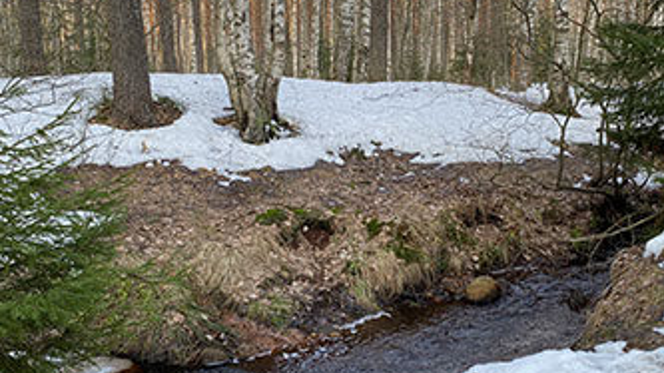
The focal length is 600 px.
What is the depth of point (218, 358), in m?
6.199
